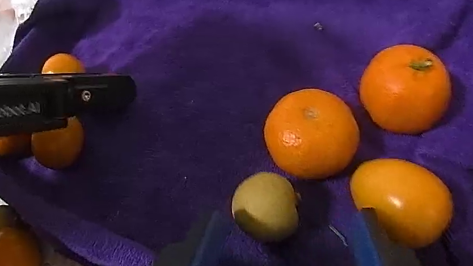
Prompt: Any idea how wide the stray orange at (309, 128) is, in centimetres? Number only.
Response: 3.8

Prompt: Find the depth of the stray orange at (309, 128). [centimetres] Number only.
Response: 13.9

Prompt: closer one? the purple towel at (215, 36) / the pale yellow fruit at (266, 200)
Response: pale yellow fruit

